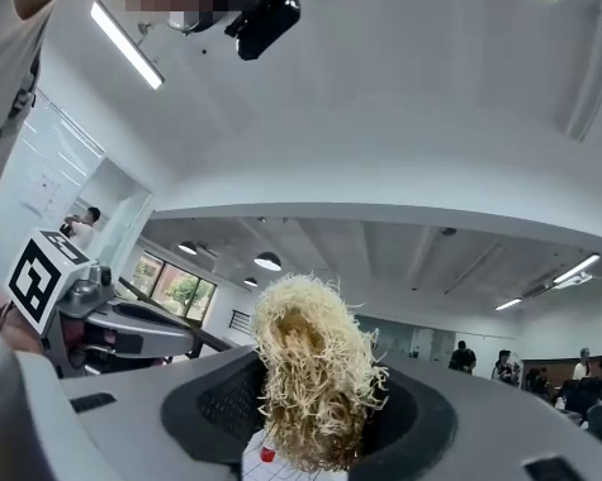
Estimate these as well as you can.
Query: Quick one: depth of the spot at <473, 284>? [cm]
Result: The spot at <473, 284> sits about 408.9 cm away.
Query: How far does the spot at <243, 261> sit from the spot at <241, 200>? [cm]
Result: I'd say 532.9 cm.
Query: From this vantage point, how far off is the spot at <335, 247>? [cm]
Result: Depth: 532.7 cm.
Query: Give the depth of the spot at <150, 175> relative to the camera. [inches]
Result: That's 101.8 in.
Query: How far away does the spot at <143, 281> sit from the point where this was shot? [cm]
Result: I'd estimate 545.7 cm.
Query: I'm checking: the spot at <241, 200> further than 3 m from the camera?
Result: no
